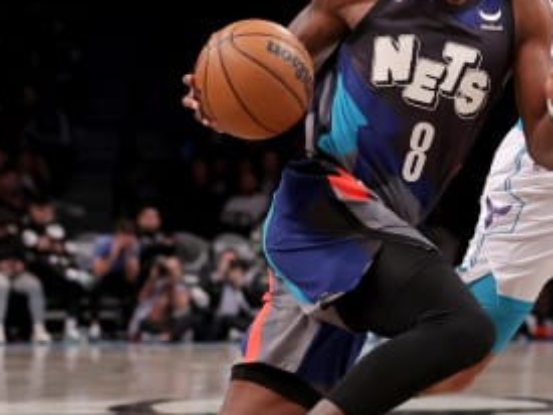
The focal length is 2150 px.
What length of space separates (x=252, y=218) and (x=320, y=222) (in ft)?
55.9

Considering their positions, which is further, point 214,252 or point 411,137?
point 214,252

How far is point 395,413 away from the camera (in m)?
10.9

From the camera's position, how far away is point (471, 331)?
16.6 ft

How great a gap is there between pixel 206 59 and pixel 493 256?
1.57m

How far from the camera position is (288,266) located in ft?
17.1

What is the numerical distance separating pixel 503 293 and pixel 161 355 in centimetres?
1077

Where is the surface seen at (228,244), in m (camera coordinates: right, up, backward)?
(-0.47, -0.36, -20.91)

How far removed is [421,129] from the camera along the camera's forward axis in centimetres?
542

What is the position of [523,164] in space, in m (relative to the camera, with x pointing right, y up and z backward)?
(0.76, 0.13, -6.61)

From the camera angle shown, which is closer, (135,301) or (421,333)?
(421,333)

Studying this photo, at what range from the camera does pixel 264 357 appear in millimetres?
5235

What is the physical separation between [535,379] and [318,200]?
861cm

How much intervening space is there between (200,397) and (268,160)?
11.2m

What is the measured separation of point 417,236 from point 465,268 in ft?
4.69

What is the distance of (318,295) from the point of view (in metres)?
5.14

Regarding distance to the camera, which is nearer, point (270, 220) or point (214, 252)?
point (270, 220)

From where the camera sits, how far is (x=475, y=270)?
656 centimetres

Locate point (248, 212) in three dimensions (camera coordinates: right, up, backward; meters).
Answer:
(-0.29, -0.05, -22.36)

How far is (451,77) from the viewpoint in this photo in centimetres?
542

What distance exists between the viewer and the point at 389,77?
542 centimetres
